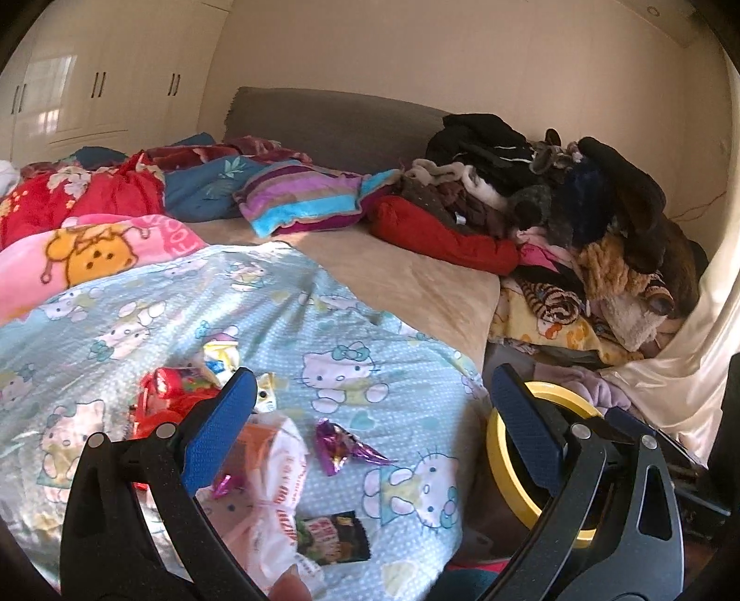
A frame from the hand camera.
Of point (351, 247) and point (376, 63), which sits deeper in the scene?
Point (376, 63).
Looking at this photo, is point (428, 151) or point (299, 313) farther from where the picture was taken?
Point (428, 151).
Determine whether point (286, 283) or point (262, 81) is closer to the camera.
Point (286, 283).
Give me the direct distance from point (299, 313) to point (262, 81). (Unit: cm) No need to be exact.
235 centimetres.
